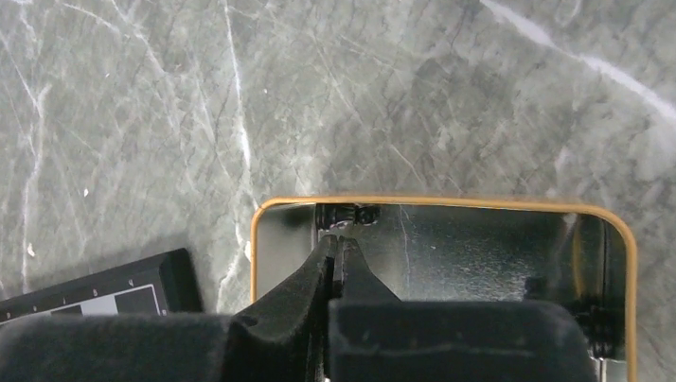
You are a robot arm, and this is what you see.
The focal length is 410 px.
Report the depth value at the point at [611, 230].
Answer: 13.5 cm, roughly.
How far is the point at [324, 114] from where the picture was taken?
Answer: It's 18.9 cm away.
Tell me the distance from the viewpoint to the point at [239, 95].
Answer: Roughly 21.0 cm from the viewpoint.
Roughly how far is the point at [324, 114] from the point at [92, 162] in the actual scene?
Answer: Estimated: 16.7 cm.
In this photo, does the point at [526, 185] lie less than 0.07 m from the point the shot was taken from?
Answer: Nope.
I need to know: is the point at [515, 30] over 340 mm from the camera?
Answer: Nope.
